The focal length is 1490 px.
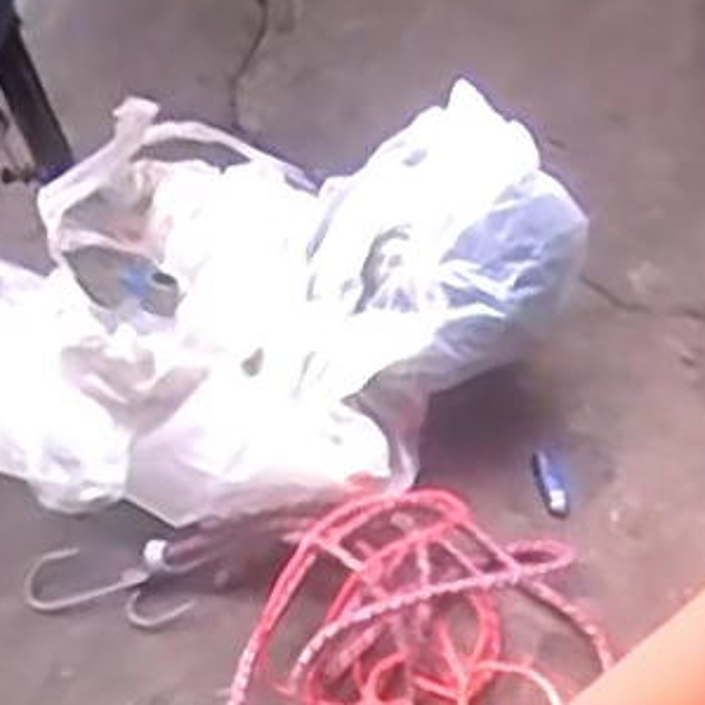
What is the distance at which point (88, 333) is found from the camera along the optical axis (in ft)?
2.234

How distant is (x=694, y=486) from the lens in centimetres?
70.0

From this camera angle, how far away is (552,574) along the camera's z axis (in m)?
0.653

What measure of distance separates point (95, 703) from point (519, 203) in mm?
290

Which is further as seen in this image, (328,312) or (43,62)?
(43,62)

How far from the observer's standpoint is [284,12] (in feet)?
3.116

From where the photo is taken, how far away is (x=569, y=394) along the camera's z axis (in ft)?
2.429

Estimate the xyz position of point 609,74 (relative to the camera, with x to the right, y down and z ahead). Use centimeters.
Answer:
(15.2, -16.5, 88.2)

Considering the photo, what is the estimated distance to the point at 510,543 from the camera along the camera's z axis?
67.9cm

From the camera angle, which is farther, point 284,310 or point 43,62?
point 43,62

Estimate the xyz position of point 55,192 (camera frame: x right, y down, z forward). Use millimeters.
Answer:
(-138, -75, 718)

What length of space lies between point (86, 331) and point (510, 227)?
0.196 m

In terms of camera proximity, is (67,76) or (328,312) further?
(67,76)

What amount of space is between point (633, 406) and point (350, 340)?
0.146 metres

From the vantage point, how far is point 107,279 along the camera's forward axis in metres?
0.702

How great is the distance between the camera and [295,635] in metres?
0.665

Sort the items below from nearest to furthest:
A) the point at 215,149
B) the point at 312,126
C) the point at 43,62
the point at 215,149 → the point at 312,126 → the point at 43,62

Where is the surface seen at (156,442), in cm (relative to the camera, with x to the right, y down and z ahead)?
(-8.8, 4.1, 68.1)

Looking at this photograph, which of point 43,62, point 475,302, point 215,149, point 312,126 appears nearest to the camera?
point 475,302

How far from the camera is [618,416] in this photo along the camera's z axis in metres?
0.729

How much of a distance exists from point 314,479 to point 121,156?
0.181 m

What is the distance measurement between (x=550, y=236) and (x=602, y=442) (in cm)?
10.9

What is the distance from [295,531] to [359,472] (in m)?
0.038
